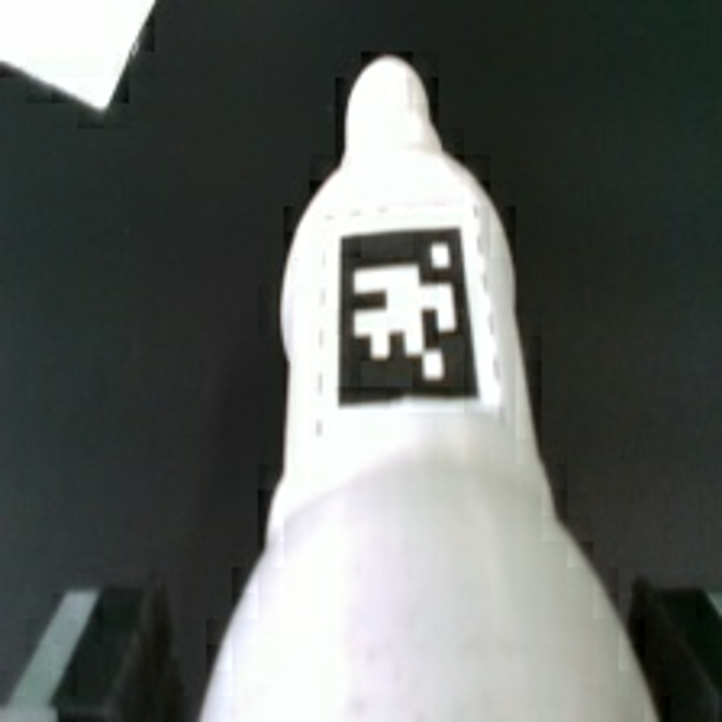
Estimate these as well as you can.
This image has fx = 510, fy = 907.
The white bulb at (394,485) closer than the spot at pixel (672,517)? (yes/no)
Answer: Yes
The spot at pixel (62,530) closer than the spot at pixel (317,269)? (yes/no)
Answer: No
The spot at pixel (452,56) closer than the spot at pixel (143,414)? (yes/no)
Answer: No
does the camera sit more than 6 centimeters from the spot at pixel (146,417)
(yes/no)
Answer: Yes
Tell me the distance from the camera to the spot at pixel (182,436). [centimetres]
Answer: Roughly 11.4 centimeters
